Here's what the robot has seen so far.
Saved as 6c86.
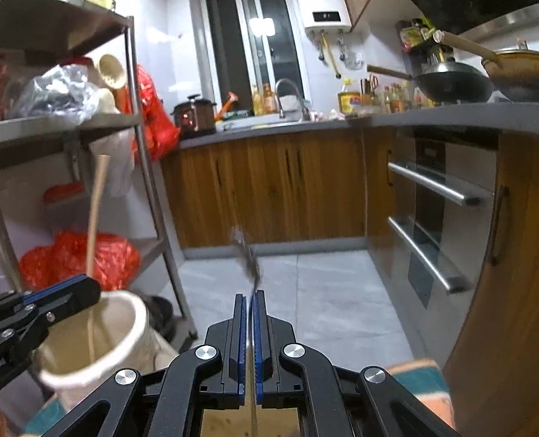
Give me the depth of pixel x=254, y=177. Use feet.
4.8 feet
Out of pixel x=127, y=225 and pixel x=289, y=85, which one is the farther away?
pixel x=289, y=85
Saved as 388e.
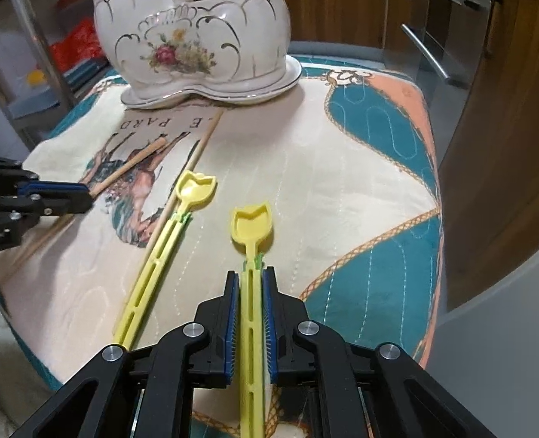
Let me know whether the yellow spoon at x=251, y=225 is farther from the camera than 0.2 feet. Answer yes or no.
yes
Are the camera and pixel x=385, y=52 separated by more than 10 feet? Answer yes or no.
no
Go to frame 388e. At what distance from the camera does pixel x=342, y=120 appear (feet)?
0.7 feet
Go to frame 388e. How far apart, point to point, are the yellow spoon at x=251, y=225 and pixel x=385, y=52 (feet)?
5.2 feet
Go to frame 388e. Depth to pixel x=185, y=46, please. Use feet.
0.5 feet
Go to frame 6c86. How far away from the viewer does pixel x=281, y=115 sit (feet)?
5.5 feet
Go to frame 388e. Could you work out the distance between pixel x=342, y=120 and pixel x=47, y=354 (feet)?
0.9 feet
